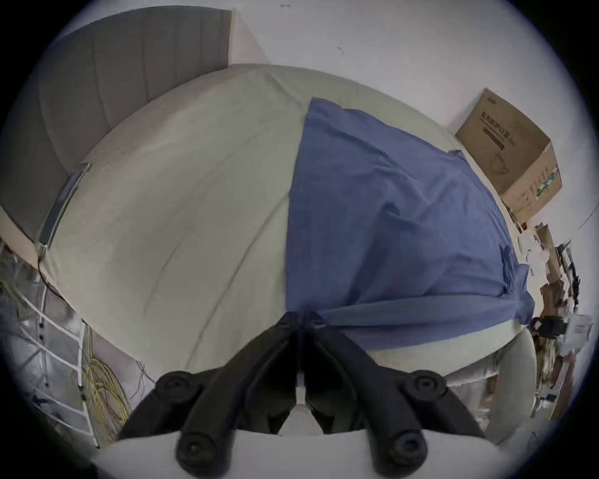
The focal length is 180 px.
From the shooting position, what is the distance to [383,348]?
13.4 centimetres

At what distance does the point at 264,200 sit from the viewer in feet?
0.533

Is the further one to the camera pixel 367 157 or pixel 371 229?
pixel 367 157

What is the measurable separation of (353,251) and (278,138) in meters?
0.178

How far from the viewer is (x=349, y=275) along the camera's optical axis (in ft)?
0.488

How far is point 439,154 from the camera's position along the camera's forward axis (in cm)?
33.4

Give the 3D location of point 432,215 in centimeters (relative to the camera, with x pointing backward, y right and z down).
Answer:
(-20.5, 18.8, -3.5)

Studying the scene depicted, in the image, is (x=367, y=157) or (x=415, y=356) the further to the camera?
(x=367, y=157)

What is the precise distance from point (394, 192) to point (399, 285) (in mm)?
123

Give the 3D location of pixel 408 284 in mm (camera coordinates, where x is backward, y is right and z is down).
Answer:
(-151, 107, 44)

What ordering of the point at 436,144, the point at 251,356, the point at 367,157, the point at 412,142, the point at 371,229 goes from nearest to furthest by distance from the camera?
the point at 251,356 < the point at 371,229 < the point at 367,157 < the point at 412,142 < the point at 436,144

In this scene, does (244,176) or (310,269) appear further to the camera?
(244,176)

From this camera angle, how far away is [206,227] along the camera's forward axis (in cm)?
14.0

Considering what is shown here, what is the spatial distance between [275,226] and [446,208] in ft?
0.910

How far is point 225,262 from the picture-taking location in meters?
0.131

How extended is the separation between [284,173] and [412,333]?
21.5 centimetres

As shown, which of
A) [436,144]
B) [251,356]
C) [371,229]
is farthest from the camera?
[436,144]

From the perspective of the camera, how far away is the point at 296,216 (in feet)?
0.542

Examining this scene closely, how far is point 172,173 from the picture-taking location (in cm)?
15.9

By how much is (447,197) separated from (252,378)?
365 mm

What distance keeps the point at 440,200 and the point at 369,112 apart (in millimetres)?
310

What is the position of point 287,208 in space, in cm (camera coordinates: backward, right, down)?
(-16.6, -1.1, -3.0)

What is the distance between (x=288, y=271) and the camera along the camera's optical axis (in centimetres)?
14.2
